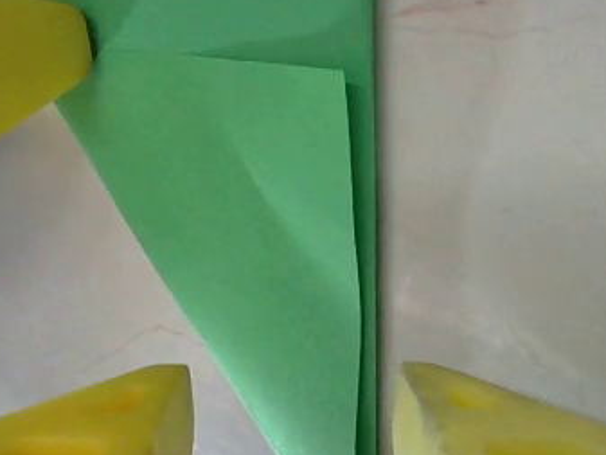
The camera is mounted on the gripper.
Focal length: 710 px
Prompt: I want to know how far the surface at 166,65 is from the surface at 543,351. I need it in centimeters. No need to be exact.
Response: 9 centimeters

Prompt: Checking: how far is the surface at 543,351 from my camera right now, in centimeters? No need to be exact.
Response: 11 centimeters

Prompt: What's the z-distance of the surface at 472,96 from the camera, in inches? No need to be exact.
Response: 4 inches

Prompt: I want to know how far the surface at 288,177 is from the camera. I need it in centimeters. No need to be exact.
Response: 13 centimeters

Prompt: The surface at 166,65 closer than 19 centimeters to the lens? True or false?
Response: True

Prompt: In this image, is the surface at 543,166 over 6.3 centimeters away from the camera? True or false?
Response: True

